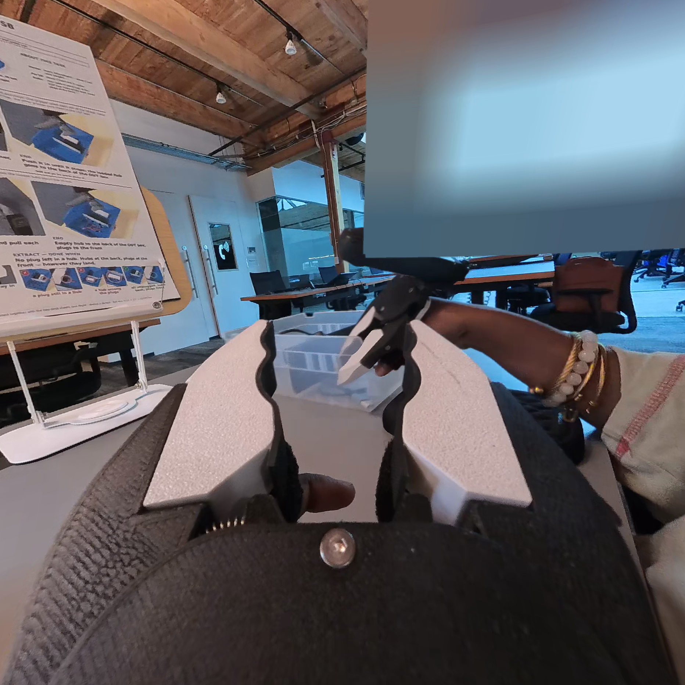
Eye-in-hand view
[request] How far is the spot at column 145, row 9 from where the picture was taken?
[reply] 251.3 centimeters
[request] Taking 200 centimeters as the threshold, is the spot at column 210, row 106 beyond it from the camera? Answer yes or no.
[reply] yes
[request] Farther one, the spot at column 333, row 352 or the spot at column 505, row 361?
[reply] the spot at column 333, row 352
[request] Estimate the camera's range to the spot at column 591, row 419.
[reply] 26.2 centimeters
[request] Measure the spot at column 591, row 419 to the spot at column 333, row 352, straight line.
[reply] 26.5 centimeters
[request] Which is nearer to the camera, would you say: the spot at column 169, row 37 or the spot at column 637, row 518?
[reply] the spot at column 637, row 518
